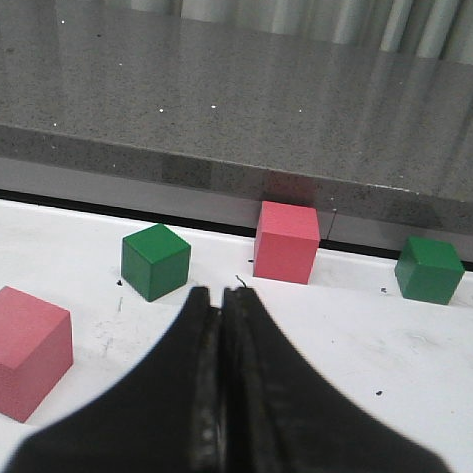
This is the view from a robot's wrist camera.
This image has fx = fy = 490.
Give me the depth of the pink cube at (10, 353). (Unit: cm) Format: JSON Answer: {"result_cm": 33.0}
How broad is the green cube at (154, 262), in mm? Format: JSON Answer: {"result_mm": 73}
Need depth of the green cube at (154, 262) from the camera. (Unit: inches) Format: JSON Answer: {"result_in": 17.5}
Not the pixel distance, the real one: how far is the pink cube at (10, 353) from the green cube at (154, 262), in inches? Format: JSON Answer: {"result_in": 5.8}
